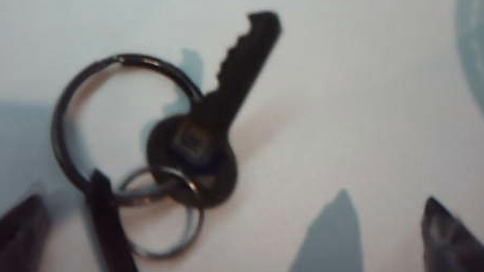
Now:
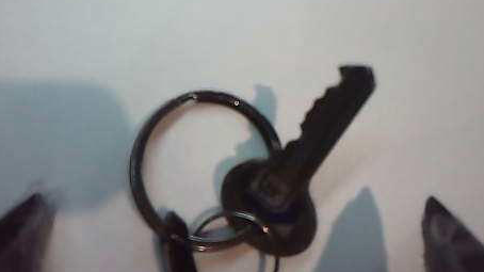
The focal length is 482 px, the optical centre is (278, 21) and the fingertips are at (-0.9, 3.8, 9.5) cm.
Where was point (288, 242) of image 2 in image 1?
[211, 193]
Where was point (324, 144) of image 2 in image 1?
[239, 92]
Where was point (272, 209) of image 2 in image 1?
[195, 162]
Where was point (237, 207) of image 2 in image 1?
[162, 163]
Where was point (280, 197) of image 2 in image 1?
[202, 148]
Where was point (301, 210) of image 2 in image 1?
[221, 159]
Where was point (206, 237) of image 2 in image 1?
[131, 191]
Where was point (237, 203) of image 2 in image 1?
[162, 159]
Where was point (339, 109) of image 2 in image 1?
[251, 58]
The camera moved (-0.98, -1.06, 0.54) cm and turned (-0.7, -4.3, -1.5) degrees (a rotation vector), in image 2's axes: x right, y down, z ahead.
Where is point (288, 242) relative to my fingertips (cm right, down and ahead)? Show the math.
Same point in image 1: (211, 193)
Lens distortion: small
Without the rotation = (211, 193) rotated by (0.7, 4.3, 1.5) degrees = (243, 184)
Parallax in y = 184 - 242 = -58 px
Pixels from centre = 184 - 21 = 163 px
Depth = (focal length * move down - pixels from centre * move ahead) / parallax = (482 * (-1.06) - 163 * 0.54) / (-58) = (-510.92 - 88.02) / (-58) = -598.94 / (-58) = 10.3 cm
Right of the camera = (x - centre x) * depth / focal length = (288 - 278) * 10.3 / 482 = 0.2 cm
Down from the camera = (y - centre y) * depth / focal length = (242 - 21) * 10.3 / 482 = 4.7 cm
Offset = (right, down, depth) - fingertips = (0.2, 4.7, 10.3) - (-0.9, 3.8, 9.5) = (1.1, 0.9, 0.8) cm
Would closing now pinch that exact spot? maybe
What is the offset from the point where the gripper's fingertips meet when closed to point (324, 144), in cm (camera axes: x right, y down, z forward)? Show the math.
Same point in image 1: (239, 92)
Lens distortion: small
Without the rotation = (239, 92) rotated by (0.7, 4.3, 1.5) degrees = (274, 85)
Parallax in y = 85 - 144 = -59 px
Pixels from centre = 85 - 21 = 64 px
Depth = (focal length * move down - pixels from centre * move ahead) / parallax = (482 * (-1.06) - 64 * 0.54) / (-59) = (-510.92 - 34.56) / (-59) = -545.48 / (-59) = 9.2 cm
Right of the camera = (x - centre x) * depth / focal length = (324 - 278) * 9.2 / 482 = 0.9 cm
Down from the camera = (y - centre y) * depth / focal length = (144 - 21) * 9.2 / 482 = 2.3 cm
Offset = (right, down, depth) - fingertips = (0.9, 2.3, 9.2) - (-0.9, 3.8, 9.5) = (1.8, -1.5, -0.3) cm
Would closing now pinch that exact spot? maybe
